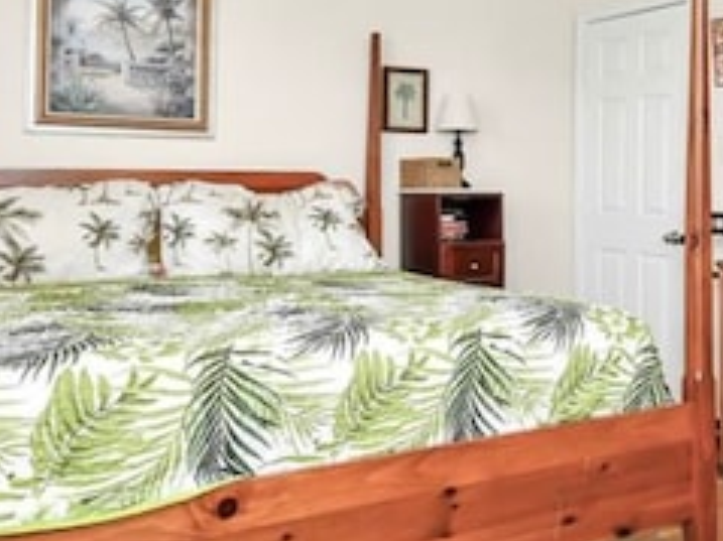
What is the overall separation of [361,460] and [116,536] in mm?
516

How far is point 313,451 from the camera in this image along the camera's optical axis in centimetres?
224

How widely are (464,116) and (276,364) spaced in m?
2.66

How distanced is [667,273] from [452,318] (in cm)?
244

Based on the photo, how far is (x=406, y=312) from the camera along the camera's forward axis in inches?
99.9

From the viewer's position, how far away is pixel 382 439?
232 centimetres

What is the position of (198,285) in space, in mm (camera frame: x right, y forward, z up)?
(-509, 3367, -38)

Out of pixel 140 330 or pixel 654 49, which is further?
pixel 654 49

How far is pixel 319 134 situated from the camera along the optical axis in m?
4.57

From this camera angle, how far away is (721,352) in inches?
157

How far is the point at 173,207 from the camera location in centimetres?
381

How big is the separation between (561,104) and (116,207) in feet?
8.05

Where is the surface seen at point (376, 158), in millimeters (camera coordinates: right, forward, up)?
(80, 4610, 522)

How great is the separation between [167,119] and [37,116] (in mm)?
490

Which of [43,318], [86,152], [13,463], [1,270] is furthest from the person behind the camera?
[86,152]

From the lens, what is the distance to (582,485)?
258 centimetres

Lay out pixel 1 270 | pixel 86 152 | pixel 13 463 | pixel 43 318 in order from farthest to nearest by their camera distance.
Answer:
pixel 86 152 > pixel 1 270 > pixel 43 318 > pixel 13 463

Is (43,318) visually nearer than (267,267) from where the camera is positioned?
Yes

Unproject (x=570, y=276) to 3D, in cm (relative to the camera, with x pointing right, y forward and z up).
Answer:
(112, 524, -3)

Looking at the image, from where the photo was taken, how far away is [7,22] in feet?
13.2

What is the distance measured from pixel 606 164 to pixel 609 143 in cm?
11

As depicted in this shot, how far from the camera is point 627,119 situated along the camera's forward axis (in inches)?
188

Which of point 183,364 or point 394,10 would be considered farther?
point 394,10
